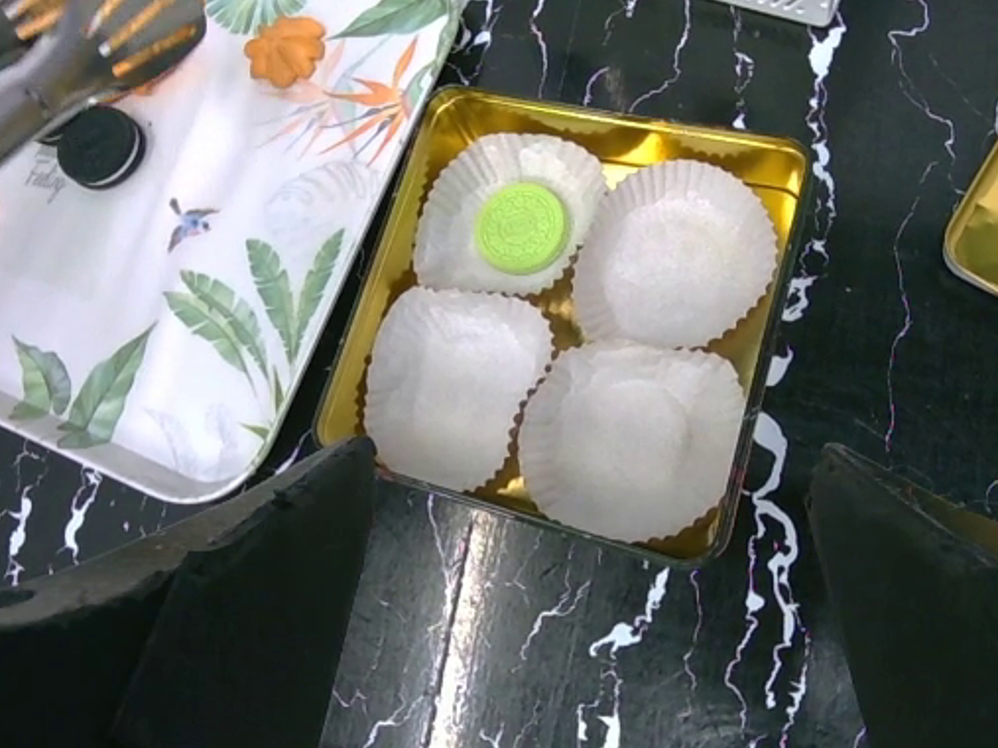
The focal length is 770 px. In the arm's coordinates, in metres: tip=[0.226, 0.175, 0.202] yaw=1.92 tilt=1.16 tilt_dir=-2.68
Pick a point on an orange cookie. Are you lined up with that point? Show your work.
Orange cookie: pixel (284, 54)
Spot straight below the gripper: (686, 521)
Offset right in the picture ≈ -0.209 m
Offset up in the picture ≈ 0.253 m
Picture right, in the arm's axes = (cos(yaw), sin(yaw)) = (cos(1.92), sin(1.92)) = (-0.342, 0.940)
Picture up, in the arm's axes = (-sin(yaw), cos(yaw)) = (-0.940, -0.342)
Move = offset right · picture right + offset up · picture up = -0.209 · (-0.342, 0.940) + 0.253 · (-0.940, -0.342) = (-0.166, -0.283) m
Goal = tip + move = (0.226, 0.175) + (-0.166, -0.283) = (0.060, -0.108) m
Length of the move = √((-0.166)² + (-0.283)²) = 0.328 m
Lined up (within 0.02 m)? 0.328 ≥ 0.02, so no
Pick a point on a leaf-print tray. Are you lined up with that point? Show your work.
Leaf-print tray: pixel (140, 319)
Spot straight below the gripper: (686, 521)
Offset right in the picture ≈ -0.281 m
Offset up in the picture ≈ 0.109 m
Picture right, in the arm's axes = (cos(yaw), sin(yaw)) = (cos(1.92), sin(1.92)) = (-0.342, 0.940)
Picture up, in the arm's axes = (-sin(yaw), cos(yaw)) = (-0.940, -0.342)
Move = offset right · picture right + offset up · picture up = -0.281 · (-0.342, 0.940) + 0.109 · (-0.940, -0.342) = (-0.006, -0.301) m
Goal = tip + move = (0.226, 0.175) + (-0.006, -0.301) = (0.220, -0.126) m
Length of the move = √((-0.006)² + (-0.301)²) = 0.301 m
Lined up (within 0.02 m)? 0.301 ≥ 0.02, so no
